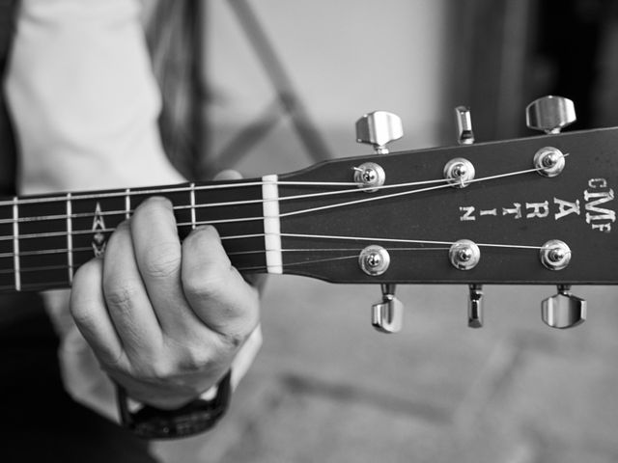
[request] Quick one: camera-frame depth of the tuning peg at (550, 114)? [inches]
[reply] Approx. 17.7 in
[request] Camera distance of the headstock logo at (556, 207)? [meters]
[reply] Approx. 0.455 m
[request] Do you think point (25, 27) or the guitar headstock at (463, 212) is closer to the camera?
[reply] The guitar headstock at (463, 212)
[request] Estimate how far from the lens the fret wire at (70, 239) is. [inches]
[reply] Approx. 20.4 in
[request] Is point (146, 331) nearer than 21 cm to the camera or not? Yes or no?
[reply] No
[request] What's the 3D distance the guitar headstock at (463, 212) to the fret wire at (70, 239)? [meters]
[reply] Approx. 0.194 m
